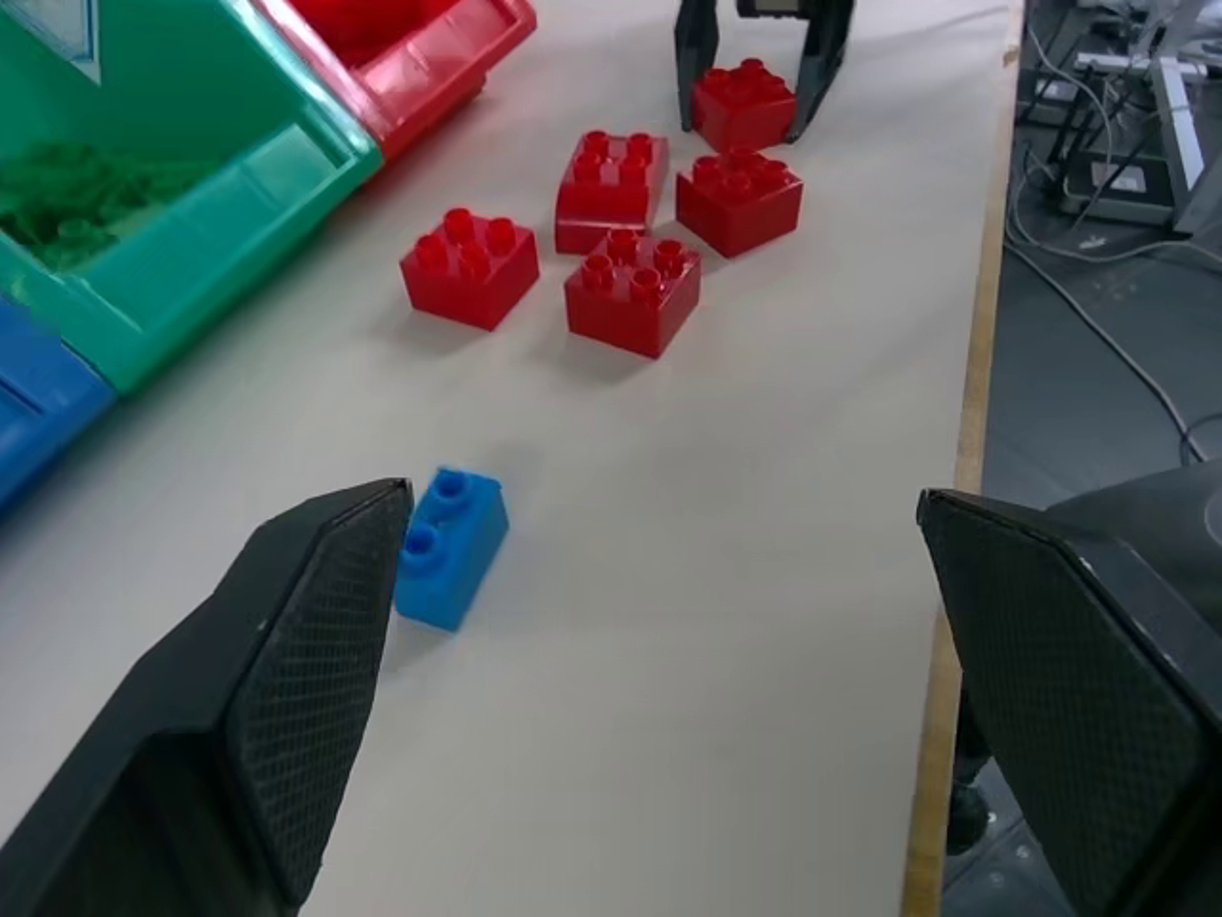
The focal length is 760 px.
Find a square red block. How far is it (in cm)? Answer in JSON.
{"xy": [634, 287], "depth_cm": 22.1}
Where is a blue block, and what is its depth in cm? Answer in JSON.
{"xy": [461, 524], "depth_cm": 17.4}
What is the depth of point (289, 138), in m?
0.244
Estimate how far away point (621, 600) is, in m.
0.178
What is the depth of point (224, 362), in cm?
24.7
